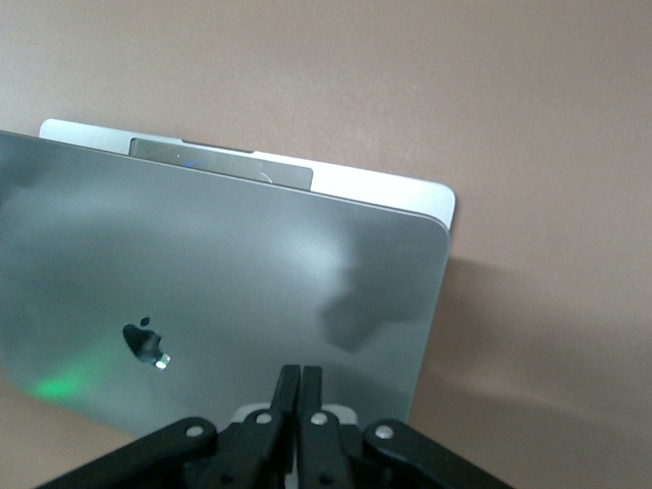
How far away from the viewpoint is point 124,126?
0.28m

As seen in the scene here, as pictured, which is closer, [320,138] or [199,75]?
[320,138]

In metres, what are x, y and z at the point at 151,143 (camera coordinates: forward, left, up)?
(0.268, 0.121, 0.071)

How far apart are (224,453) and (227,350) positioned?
0.07 metres

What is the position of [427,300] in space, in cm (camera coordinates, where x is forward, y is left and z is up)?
(14.3, -3.6, -2.0)

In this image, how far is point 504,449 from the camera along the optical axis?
0.22 meters

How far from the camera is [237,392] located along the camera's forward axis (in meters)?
0.16

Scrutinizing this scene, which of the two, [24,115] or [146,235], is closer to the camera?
[146,235]

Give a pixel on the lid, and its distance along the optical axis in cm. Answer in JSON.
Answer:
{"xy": [224, 264], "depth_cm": 16.1}

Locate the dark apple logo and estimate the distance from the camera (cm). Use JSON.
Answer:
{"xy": [143, 336], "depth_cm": 17.3}

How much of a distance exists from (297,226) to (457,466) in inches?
3.71

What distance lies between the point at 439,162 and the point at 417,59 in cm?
6.2

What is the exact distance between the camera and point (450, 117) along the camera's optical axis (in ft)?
0.74

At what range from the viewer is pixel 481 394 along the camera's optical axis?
225 millimetres

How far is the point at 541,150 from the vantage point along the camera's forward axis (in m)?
0.21

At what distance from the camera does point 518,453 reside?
221mm

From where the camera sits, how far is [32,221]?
18.7 centimetres

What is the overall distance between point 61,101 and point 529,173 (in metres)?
0.33

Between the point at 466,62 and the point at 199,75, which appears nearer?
the point at 466,62
